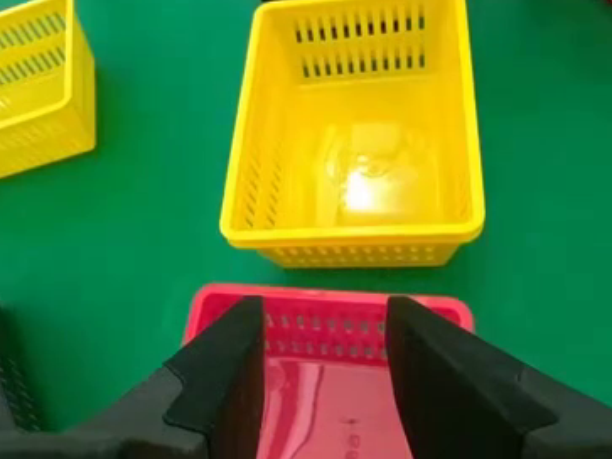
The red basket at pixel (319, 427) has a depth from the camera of 0.263 meters.
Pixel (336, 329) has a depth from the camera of 0.252 meters.
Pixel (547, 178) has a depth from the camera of 0.310 meters.
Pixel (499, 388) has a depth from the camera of 0.068 meters.
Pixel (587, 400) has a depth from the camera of 0.066 meters.
